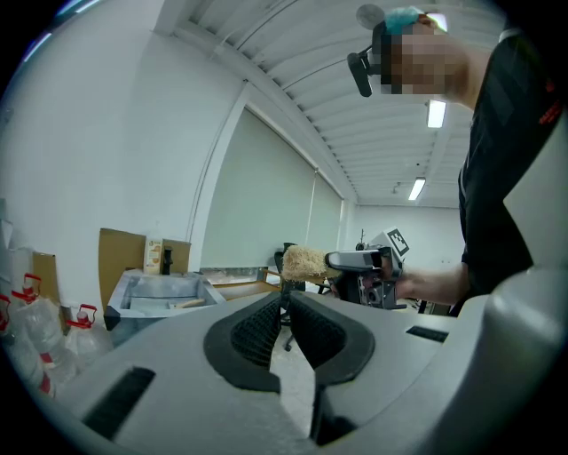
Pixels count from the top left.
Compare the scrubber at x=303, y=263 with point x=224, y=164: which one is closer to the camera?
the scrubber at x=303, y=263
Compare point x=273, y=216 with point x=304, y=192: which one is closer to the camera?
point x=273, y=216
Compare point x=402, y=188 with point x=277, y=299: which one is closer to the camera?
point x=277, y=299
Compare point x=284, y=127 with point x=252, y=135: which one is closer to the camera?
point x=252, y=135
